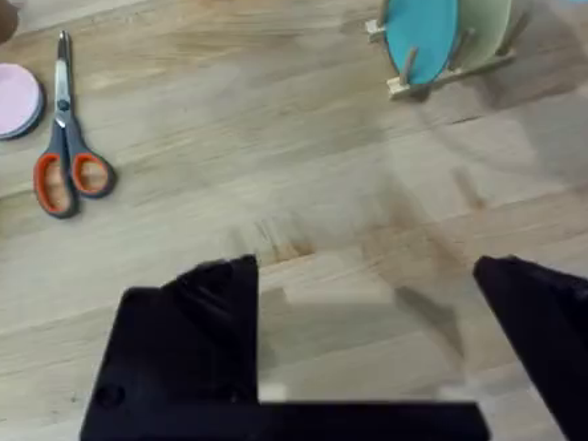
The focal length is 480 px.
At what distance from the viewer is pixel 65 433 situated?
1.375ft

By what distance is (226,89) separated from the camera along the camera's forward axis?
0.50 metres

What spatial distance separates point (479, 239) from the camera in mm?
460

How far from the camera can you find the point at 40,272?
0.46 metres

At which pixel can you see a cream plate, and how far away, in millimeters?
(483, 21), 429 millimeters

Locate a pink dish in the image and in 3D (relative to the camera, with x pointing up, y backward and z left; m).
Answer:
[3,100], at (0.126, -0.488, 0.304)

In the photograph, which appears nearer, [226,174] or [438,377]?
[438,377]

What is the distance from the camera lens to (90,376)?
431 millimetres

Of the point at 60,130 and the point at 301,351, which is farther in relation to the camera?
the point at 60,130

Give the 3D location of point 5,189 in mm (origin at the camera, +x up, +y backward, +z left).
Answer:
(32, -476, 295)

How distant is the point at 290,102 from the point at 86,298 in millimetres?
278

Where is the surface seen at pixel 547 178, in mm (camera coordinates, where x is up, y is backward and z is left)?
(39, -474, -237)

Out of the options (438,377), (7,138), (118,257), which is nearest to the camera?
(438,377)

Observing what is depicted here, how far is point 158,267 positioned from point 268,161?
0.15 metres

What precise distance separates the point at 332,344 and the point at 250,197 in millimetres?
159

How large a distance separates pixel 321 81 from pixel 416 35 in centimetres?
9.9

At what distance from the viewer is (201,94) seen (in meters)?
0.50

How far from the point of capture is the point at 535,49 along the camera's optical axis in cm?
50.7

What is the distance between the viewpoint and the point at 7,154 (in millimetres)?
485
